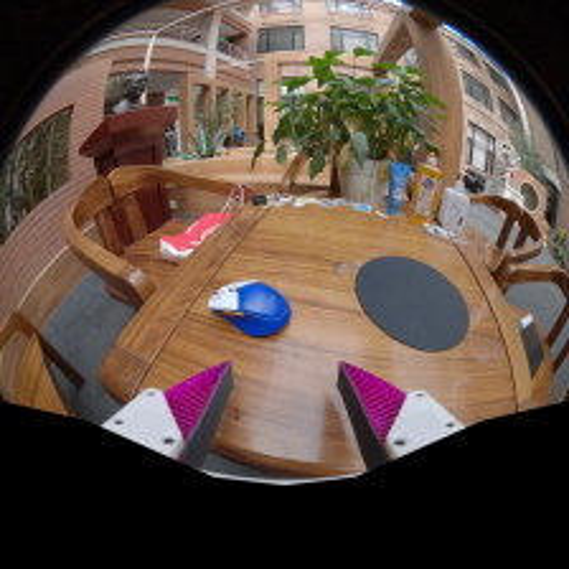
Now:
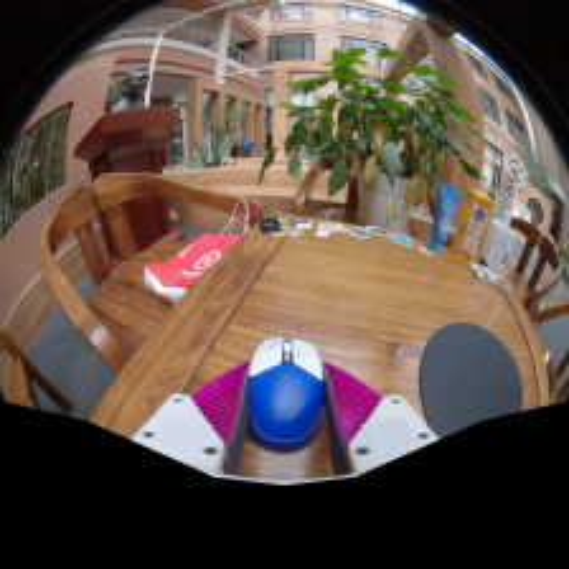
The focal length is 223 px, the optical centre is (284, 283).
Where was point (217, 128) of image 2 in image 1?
[209, 120]
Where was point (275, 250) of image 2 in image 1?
[262, 216]
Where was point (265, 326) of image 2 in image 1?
[254, 254]
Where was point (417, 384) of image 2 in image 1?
[353, 283]
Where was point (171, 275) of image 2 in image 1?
[183, 243]
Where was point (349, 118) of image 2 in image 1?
[326, 112]
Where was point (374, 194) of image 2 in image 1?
[350, 176]
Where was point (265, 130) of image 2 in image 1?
[256, 120]
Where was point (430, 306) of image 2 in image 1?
[373, 245]
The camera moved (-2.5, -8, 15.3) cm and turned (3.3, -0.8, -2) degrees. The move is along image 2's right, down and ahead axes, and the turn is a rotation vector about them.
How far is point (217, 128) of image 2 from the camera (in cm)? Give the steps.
Match in image 1: (209, 120)
Lens distortion: too large to triangulate
Depth by eye ≈ 468.2 cm
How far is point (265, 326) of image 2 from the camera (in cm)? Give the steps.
Match in image 1: (254, 254)
Lens distortion: small
With the camera's turn undone = (254, 254) rotated by (-3.3, 0.8, 2) degrees = (258, 266)
Parallax in y = 266 - 326 = -60 px
Pixels from centre = 266 - 283 = -17 px
Depth = (focal length * move down - pixels from centre * move ahead) / parallax = (223 * (-8) - (-17) * 15.3) / (-60) = (-1784 - (-260.1)) / (-60) = -1523.9 / (-60) = 25.4 cm
